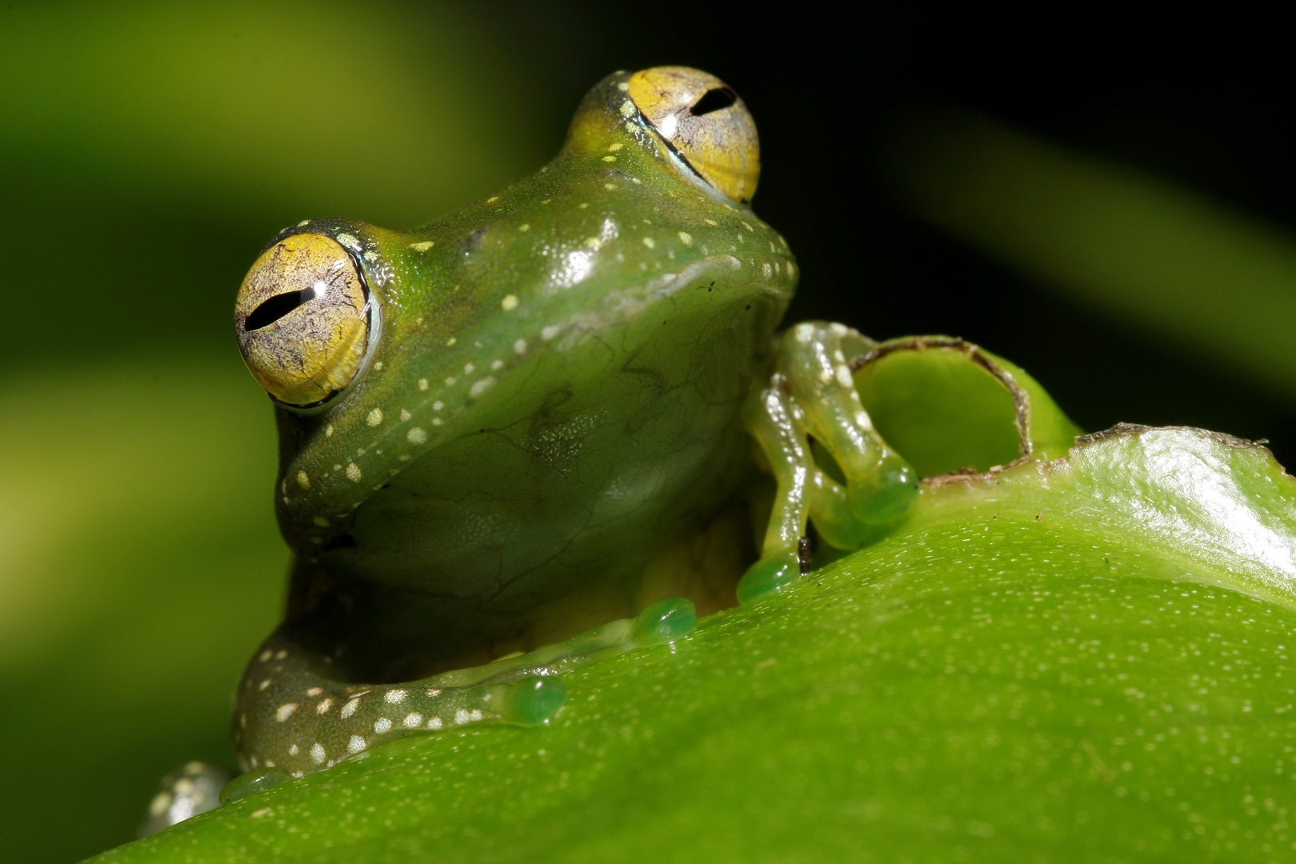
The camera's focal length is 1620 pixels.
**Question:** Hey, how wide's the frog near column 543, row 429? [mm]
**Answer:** 11 millimetres

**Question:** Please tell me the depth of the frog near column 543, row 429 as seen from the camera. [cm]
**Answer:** 3.2 centimetres

